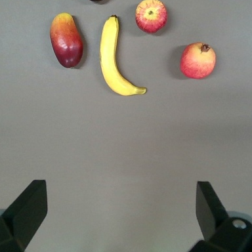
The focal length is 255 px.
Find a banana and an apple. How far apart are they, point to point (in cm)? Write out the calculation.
Banana: pixel (112, 60), depth ≈ 57.3 cm
Apple: pixel (151, 16), depth ≈ 52.9 cm
Gap in the image plane ≈ 12.0 cm
Depth gap = 57.3 - 52.9 = 4.4 cm
Straight-line distance = √(gap in the image plane² + depth gap²) = √(12.0² + 4.4²) = 12.8 cm
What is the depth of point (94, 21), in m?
0.598
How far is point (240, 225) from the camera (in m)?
0.103
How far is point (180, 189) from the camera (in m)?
0.652
